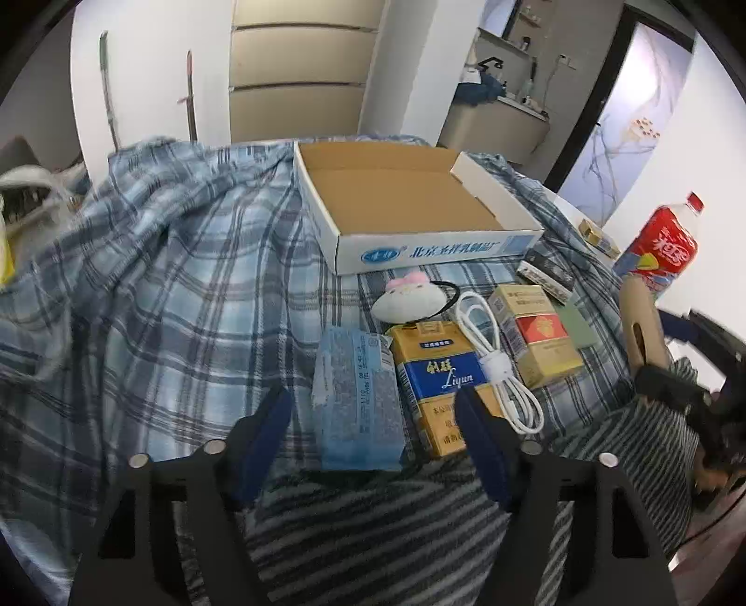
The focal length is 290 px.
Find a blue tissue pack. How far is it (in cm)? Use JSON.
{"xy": [354, 396], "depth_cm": 13.5}
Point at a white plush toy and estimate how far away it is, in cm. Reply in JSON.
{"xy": [410, 298], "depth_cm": 17.2}
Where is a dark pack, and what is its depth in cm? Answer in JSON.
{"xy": [545, 273], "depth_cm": 24.6}
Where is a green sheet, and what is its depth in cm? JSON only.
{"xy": [576, 321], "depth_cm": 24.4}
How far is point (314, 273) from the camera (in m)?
0.215
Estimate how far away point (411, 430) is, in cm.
16.2
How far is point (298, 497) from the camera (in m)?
0.099
